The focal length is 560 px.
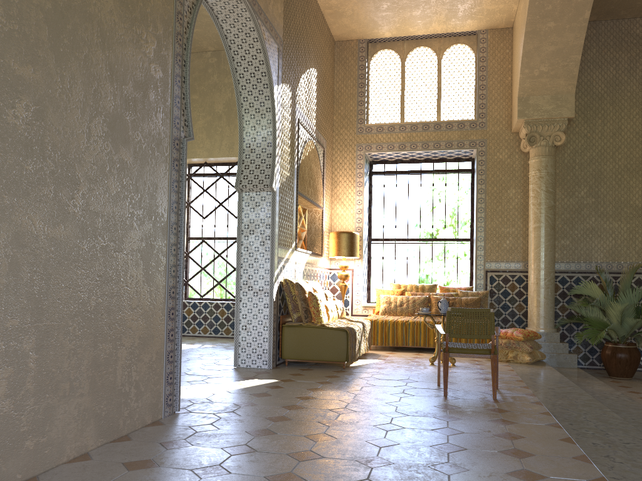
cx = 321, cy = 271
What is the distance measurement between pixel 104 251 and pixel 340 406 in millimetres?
3348

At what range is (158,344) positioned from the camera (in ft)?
19.2

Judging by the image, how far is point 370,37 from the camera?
1449cm

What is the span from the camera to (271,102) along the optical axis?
958 cm

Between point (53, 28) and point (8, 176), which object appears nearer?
point (8, 176)

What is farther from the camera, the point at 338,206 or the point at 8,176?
the point at 338,206

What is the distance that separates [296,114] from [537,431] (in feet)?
25.2

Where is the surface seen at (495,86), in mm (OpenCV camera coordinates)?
(4341, -4597, 13801)

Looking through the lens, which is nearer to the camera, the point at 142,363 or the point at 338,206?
the point at 142,363

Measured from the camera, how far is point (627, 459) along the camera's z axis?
4849 mm

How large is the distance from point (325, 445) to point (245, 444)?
2.38 feet

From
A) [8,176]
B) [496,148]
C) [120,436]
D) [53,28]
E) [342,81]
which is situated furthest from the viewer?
[342,81]

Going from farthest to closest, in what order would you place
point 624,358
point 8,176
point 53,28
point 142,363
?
point 624,358
point 142,363
point 53,28
point 8,176

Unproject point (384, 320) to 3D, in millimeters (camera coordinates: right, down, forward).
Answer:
(1481, 1153, 12919)

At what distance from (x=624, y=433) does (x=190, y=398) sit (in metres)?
4.99

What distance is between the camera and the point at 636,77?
13105 millimetres

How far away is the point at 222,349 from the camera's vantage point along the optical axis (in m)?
12.4

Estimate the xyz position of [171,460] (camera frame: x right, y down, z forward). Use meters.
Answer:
(-1.23, 1.55, 4.56)

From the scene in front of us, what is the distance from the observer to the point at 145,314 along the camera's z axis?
561 cm

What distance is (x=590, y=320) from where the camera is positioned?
1122cm

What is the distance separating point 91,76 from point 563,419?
5.99 metres

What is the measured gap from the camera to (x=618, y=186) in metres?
13.1

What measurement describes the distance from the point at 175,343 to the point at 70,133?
2635 mm
